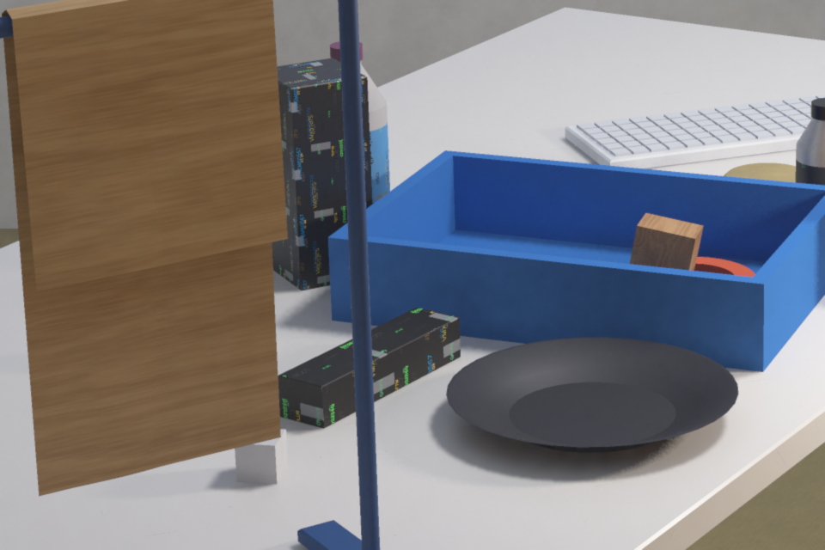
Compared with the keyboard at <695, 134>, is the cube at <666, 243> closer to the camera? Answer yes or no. Yes.
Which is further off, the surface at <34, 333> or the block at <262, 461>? The block at <262, 461>.
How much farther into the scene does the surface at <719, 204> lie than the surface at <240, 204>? 0.72 m.
